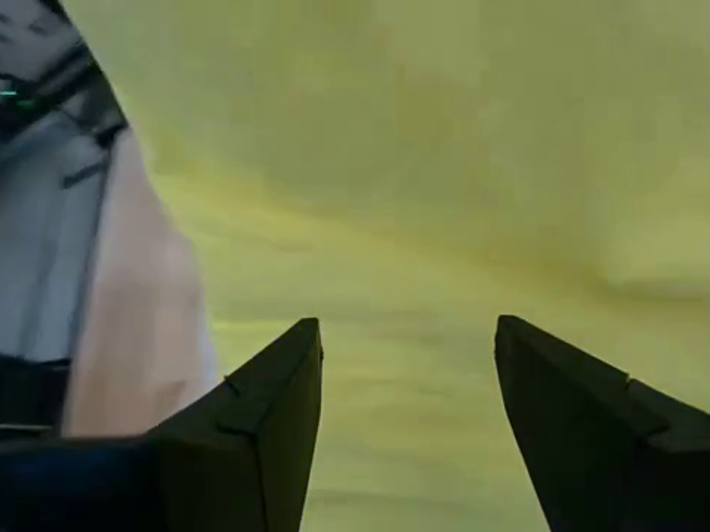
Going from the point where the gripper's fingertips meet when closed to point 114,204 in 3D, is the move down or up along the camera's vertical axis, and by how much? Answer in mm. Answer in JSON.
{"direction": "up", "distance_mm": 75}

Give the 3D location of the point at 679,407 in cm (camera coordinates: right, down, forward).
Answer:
(4.6, 2.0, 6.6)

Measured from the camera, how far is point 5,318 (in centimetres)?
216.0

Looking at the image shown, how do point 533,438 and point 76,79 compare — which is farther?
point 76,79

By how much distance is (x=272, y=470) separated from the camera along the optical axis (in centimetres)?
6.8

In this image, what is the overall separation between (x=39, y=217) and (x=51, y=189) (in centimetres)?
15.0

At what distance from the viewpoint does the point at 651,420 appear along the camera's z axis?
0.062m

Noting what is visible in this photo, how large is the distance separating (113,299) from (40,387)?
3.38 inches

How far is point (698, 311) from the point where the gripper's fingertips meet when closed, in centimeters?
12.5

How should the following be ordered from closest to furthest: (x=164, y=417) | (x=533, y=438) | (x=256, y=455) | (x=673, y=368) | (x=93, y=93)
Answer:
(x=256, y=455) → (x=533, y=438) → (x=673, y=368) → (x=164, y=417) → (x=93, y=93)

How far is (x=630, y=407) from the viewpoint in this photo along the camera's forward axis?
6.6 cm

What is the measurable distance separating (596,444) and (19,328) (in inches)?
98.21

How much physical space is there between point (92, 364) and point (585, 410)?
0.399 m

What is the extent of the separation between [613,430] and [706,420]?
12mm

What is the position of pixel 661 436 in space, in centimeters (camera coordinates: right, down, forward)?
(3.9, 2.2, 5.9)

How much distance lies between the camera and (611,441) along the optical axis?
65 millimetres

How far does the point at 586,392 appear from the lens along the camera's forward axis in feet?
0.231

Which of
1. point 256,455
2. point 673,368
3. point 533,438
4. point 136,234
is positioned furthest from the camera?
point 136,234

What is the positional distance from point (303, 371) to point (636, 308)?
15.1cm

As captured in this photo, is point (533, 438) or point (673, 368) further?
point (673, 368)

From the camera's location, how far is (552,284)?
19.6 cm

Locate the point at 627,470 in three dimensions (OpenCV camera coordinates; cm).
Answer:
(3.6, 2.7, 6.1)

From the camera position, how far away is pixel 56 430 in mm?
371

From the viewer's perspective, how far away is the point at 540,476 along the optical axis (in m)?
0.085

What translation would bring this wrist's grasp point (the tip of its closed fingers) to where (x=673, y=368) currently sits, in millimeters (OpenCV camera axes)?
(100, 18, 57)

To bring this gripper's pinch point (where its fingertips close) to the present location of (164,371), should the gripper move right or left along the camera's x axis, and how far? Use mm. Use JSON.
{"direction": "left", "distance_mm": 144}

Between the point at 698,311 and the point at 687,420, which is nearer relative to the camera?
the point at 687,420
